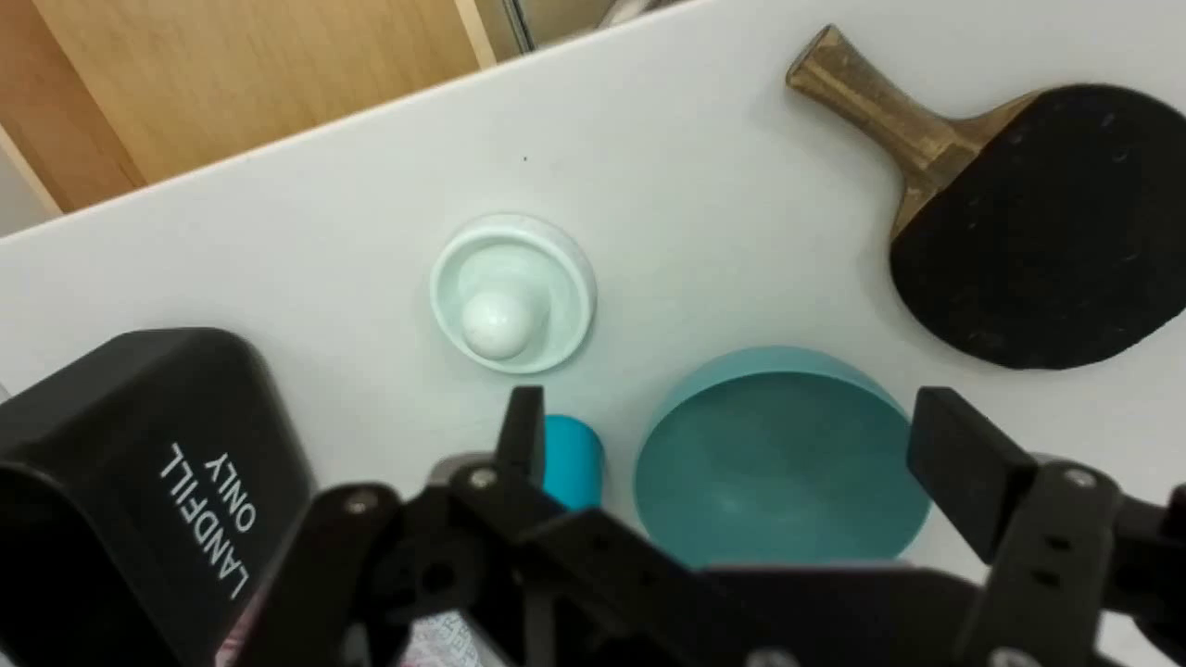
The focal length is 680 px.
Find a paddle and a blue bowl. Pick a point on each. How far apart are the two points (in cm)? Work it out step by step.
Paddle: at (1029, 232), depth ≈ 36.3 cm
Blue bowl: at (777, 453), depth ≈ 46.5 cm
Difference in the image plane ≈ 17.3 cm
Depth difference = 46.5 - 36.3 = 10.2 cm
Total distance = sqrt(difference in the image plane^2 + depth difference^2) = sqrt(17.3^2 + 10.2^2) = 20.1 cm
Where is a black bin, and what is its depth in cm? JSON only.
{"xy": [195, 435], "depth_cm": 41.5}
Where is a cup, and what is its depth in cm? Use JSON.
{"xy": [572, 453], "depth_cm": 44.4}
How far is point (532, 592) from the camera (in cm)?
9.6
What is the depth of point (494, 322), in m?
0.378
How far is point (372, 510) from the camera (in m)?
0.104
